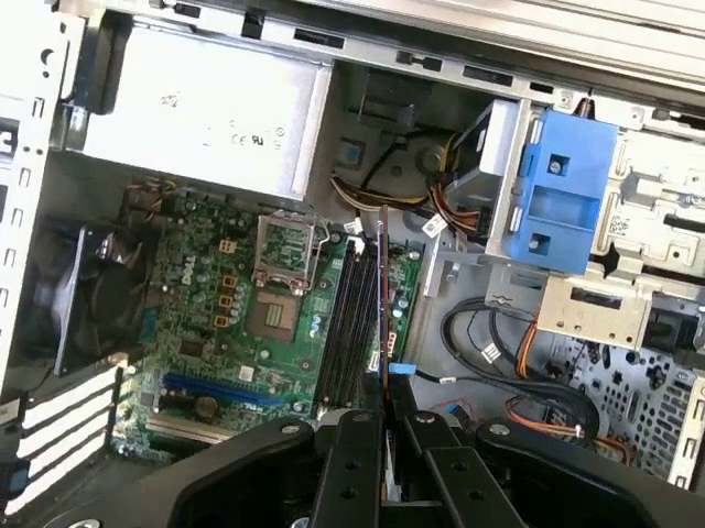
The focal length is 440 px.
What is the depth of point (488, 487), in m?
0.082
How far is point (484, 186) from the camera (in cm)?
27.9
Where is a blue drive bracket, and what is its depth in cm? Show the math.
Position in the image: (564, 191)
Opposite edges: (540, 266), (577, 117)
Size in pixels = sqrt((577 - 540)^2 + (266 - 117)^2) = 154 px
Physical size: about 8.2 cm
Depth = focal length * physical size / size in pixels = 440 * 8.2 / 154 = 23.4 cm
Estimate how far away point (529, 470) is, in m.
0.098
